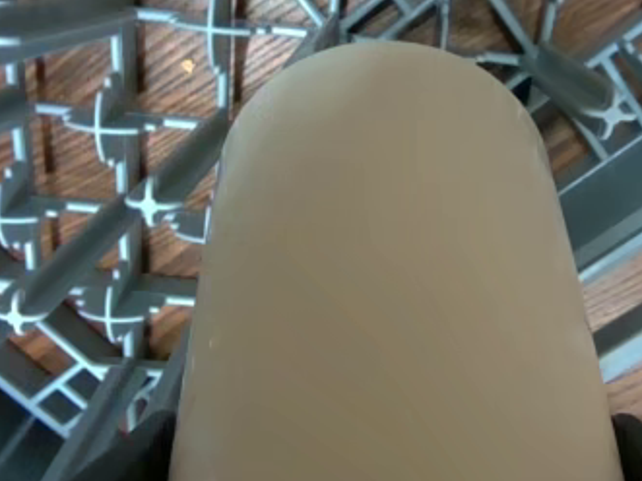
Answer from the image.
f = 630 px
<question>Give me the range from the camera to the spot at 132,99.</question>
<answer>About 23.9 cm</answer>
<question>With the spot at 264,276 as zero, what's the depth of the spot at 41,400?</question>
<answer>About 20.7 cm</answer>
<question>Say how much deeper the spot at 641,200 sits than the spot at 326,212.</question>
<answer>About 11.1 cm</answer>
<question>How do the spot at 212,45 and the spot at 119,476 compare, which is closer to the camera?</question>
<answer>The spot at 119,476</answer>
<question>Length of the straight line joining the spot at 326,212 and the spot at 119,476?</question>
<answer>About 4.0 cm</answer>
